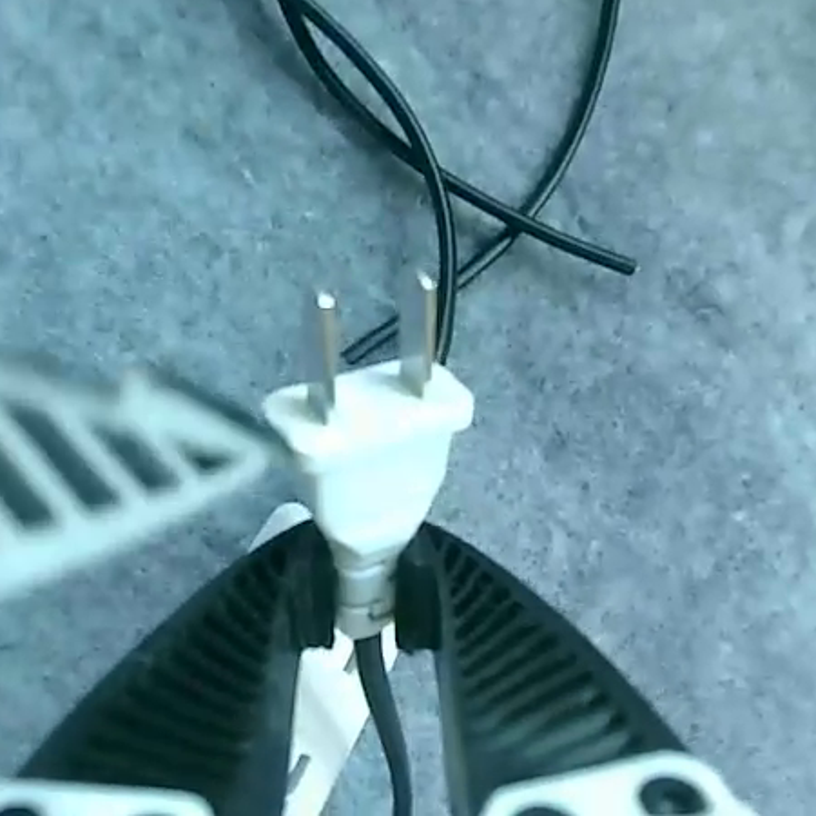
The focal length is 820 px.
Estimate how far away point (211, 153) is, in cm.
16.3
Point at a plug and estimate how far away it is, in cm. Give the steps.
Location: (367, 430)
Endpoints: (298, 479), (470, 421)
Size in the image = sqrt((470 - 298)^2 + (479 - 421)^2) = 182 px
Physical size ≈ 2.3 cm
Distance = focal length * physical size / size in the image = 820 * 2.3 / 182 = 10.4 cm
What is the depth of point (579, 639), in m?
0.10
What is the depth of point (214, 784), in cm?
7.7
